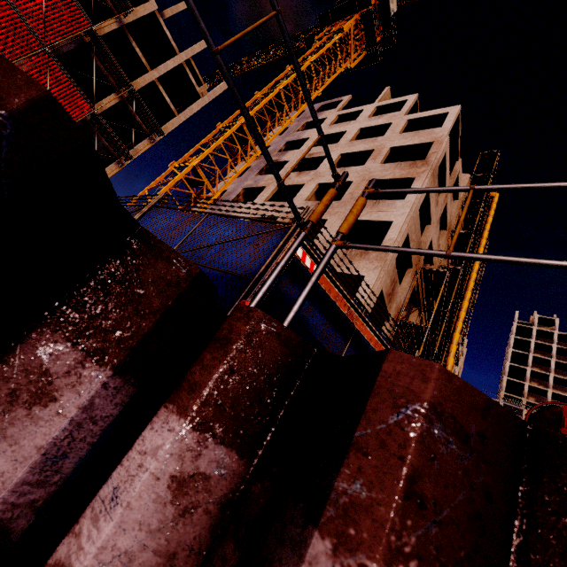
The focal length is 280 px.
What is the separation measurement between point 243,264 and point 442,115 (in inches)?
938

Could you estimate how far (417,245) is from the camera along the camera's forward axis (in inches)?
670

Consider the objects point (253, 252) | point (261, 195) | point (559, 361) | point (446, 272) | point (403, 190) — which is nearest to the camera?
point (403, 190)

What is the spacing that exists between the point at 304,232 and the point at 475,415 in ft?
4.43

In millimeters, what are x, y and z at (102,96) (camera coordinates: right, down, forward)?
(-16626, -17195, 26016)

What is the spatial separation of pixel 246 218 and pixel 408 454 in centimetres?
459

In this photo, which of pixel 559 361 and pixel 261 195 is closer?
pixel 261 195

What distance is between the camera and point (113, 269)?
79 cm

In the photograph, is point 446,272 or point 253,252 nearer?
point 253,252

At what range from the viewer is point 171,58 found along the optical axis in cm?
2728

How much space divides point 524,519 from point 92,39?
32.4 metres

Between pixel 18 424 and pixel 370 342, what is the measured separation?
457 centimetres

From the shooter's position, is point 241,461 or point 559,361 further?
point 559,361

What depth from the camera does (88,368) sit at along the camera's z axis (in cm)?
70

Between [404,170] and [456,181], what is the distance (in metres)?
9.31

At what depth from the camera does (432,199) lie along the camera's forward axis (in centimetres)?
1798

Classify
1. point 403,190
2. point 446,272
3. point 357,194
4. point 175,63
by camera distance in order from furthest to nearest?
point 175,63 → point 357,194 → point 446,272 → point 403,190

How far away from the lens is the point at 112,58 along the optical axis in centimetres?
2200

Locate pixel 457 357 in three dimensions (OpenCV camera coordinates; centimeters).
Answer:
(1785, 758, 2906)

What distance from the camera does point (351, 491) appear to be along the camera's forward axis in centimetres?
49

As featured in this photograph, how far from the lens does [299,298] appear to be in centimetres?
146

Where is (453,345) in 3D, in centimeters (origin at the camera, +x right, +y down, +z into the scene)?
(1201, 436, 2006)

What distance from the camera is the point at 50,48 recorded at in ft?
67.7
